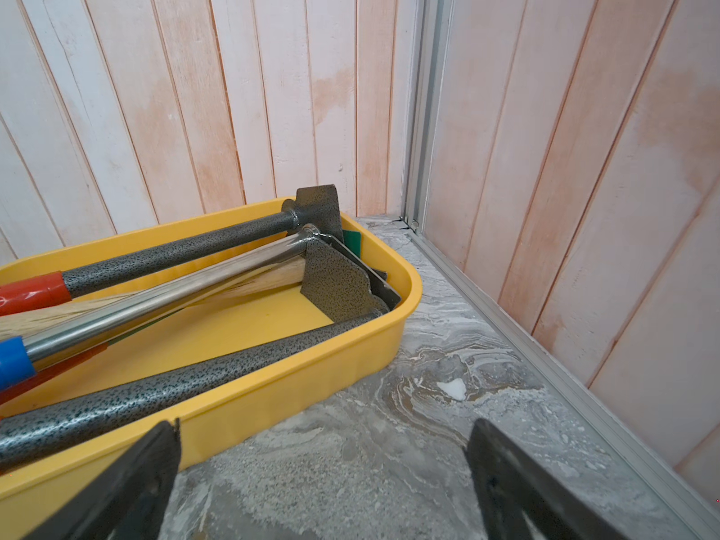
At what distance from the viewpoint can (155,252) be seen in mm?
264

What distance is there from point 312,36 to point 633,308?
45.3cm

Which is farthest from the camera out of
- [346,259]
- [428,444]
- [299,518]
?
[346,259]

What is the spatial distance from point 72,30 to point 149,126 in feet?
0.39

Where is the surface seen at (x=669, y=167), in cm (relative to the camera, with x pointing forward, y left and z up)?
(23.4, -20.9, 6.6)

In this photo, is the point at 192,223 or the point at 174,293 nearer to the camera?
the point at 174,293

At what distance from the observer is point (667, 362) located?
0.832 ft

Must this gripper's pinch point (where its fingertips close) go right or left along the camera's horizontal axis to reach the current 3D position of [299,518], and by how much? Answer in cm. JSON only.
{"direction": "left", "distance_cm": 2.5}

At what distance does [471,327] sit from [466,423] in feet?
0.31

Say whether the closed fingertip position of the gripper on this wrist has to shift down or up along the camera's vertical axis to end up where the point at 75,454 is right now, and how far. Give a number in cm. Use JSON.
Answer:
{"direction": "down", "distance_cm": 3.1}

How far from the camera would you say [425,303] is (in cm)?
32.9

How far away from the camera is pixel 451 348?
0.28 m

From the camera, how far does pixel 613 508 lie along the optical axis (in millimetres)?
193

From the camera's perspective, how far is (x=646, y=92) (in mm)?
239

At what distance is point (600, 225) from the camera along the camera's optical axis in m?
0.28

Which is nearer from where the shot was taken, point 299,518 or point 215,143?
point 299,518

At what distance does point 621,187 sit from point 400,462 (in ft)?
0.84

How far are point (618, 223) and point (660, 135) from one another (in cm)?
6.1

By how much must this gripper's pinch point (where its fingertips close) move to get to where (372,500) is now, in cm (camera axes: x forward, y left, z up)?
(8.9, -1.7, -7.9)

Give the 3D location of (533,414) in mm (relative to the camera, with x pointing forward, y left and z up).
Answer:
(237, -123, -97)

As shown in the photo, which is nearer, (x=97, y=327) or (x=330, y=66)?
(x=97, y=327)

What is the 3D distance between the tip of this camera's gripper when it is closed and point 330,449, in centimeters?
12.8

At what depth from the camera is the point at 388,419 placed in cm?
22.5

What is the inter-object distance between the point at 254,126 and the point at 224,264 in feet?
0.86

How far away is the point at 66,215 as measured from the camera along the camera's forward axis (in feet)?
1.30

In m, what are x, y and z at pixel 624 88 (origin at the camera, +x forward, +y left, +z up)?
(0.252, -0.196, 0.127)

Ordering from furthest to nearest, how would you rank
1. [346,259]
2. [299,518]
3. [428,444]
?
[346,259] → [428,444] → [299,518]
